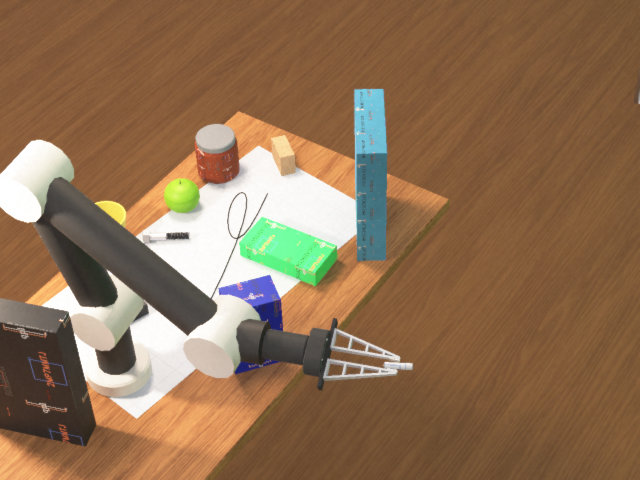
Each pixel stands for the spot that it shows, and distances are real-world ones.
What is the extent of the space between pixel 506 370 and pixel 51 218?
1.687m

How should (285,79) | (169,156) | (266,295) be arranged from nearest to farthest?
1. (266,295)
2. (169,156)
3. (285,79)

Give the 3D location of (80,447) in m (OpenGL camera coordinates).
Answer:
(-0.417, -0.362, -2.217)

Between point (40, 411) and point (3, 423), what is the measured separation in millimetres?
102

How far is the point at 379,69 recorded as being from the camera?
433.7cm

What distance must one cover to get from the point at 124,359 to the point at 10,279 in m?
1.514

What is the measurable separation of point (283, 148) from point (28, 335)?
83.9 centimetres

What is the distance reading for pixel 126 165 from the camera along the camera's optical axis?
401.7 centimetres

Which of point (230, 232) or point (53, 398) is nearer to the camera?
point (53, 398)

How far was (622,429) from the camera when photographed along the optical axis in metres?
3.238

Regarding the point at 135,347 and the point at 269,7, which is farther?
the point at 269,7

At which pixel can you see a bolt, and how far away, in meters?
[163, 236], 2.560 meters

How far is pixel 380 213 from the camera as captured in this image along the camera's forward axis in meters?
2.431

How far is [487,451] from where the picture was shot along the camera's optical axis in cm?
320.1

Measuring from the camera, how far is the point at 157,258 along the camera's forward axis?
2.028 metres

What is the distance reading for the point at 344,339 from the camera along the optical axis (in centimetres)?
347.8

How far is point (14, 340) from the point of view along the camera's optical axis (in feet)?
6.727

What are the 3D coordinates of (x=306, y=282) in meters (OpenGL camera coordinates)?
(-0.026, -0.083, -2.482)
